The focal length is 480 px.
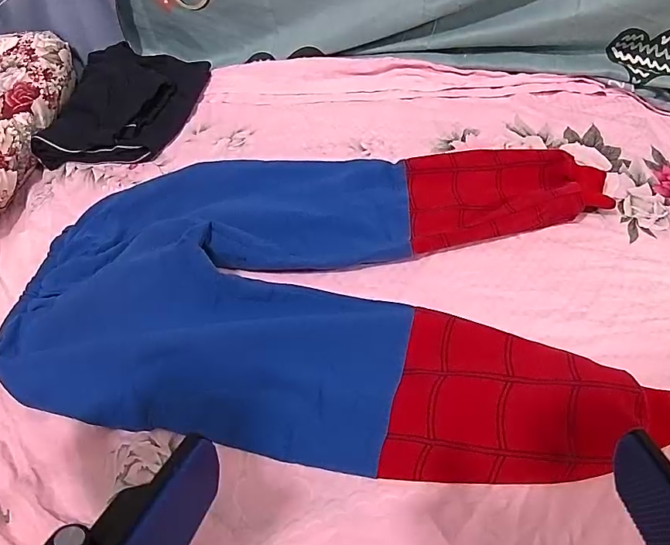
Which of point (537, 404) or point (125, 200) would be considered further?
point (125, 200)

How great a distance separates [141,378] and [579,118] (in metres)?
0.605

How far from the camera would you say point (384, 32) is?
0.629 metres

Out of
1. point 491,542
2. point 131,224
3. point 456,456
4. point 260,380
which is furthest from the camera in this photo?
point 131,224

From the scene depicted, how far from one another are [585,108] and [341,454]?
1.839 ft

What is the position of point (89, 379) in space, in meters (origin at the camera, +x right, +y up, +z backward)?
(-0.223, -0.090, -0.379)

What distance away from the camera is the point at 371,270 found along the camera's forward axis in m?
0.451

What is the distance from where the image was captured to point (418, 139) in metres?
0.565

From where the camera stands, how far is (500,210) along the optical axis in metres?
0.457

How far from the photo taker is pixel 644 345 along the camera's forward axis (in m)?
0.355

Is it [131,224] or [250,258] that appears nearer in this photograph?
[250,258]

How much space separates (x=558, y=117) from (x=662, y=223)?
20.9 cm

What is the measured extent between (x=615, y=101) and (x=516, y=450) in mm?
557

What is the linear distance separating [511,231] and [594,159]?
18.8 centimetres

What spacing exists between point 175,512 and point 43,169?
0.788 m

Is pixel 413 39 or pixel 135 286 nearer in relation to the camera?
pixel 135 286

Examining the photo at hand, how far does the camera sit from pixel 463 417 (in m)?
0.316

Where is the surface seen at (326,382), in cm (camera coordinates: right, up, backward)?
(-0.8, -8.4, -36.0)

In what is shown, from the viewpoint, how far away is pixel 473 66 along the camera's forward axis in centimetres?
63.1

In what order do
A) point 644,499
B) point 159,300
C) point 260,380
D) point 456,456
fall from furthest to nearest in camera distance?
point 159,300 > point 260,380 > point 456,456 > point 644,499

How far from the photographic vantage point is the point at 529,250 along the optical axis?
0.442 m

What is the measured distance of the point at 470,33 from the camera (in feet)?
2.004

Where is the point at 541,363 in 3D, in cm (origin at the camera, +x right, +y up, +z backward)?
(15.3, -6.8, -32.8)
